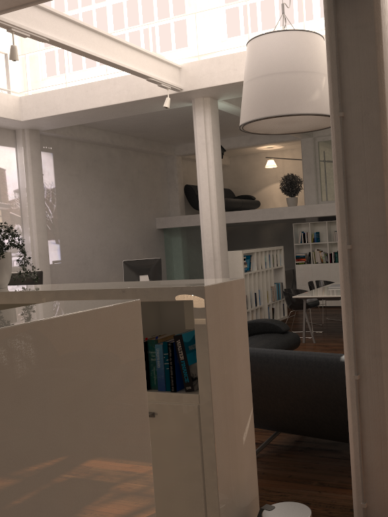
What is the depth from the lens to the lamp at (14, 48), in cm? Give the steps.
Edges: (11, 31), (14, 61)
Actual size parallel to the image plane ≈ 39.2 cm
Apparent size = √((14 - 11)² + (61 - 31)²) = 30 px
Focal length ≈ 600 px
Distance = focal length · actual size / apparent size = 600 · 39.2 / 30 = 784.0 cm
